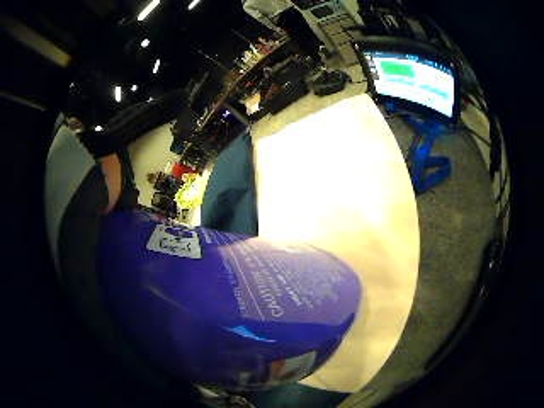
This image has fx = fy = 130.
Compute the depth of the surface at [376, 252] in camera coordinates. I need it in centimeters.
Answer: It's 8.5cm away.
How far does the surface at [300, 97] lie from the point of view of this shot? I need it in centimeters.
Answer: Its depth is about 131.6cm.
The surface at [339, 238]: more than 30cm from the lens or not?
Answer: No
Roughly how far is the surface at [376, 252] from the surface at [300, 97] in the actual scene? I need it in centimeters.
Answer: ~178.1cm
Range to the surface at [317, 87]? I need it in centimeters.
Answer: Maybe 100.1cm.
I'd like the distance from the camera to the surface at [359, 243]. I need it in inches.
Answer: The surface at [359, 243] sits about 3.9in away.
